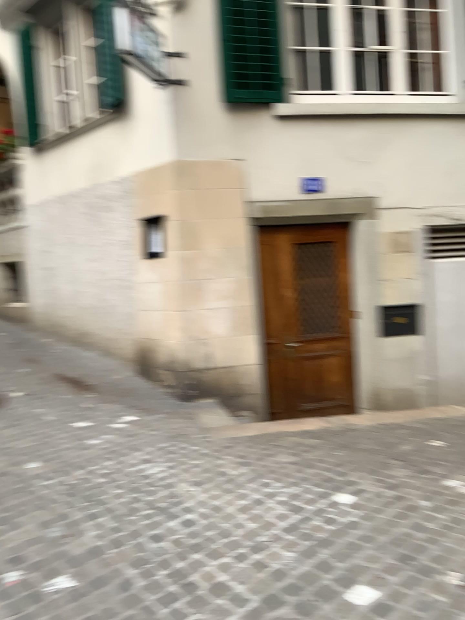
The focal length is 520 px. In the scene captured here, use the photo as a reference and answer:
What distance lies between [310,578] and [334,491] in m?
0.81

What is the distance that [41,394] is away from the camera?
16.3 ft

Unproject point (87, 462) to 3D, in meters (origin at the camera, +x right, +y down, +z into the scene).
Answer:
(-0.96, 1.06, 3.44)

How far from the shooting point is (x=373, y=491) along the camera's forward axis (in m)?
2.86

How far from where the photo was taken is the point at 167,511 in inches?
108

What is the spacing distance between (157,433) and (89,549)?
161cm

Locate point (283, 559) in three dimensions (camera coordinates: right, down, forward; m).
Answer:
(0.23, 1.12, 2.26)

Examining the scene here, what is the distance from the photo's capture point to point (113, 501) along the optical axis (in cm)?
289

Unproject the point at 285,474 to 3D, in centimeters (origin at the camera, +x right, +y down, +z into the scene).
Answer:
(33, 104, 315)

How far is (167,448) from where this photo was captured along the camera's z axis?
12.1 ft

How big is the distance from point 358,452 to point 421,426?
2.81 ft

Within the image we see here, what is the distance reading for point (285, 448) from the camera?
363 cm

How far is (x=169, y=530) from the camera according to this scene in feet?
8.36

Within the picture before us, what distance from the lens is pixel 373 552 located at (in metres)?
2.27

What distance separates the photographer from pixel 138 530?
2566 mm
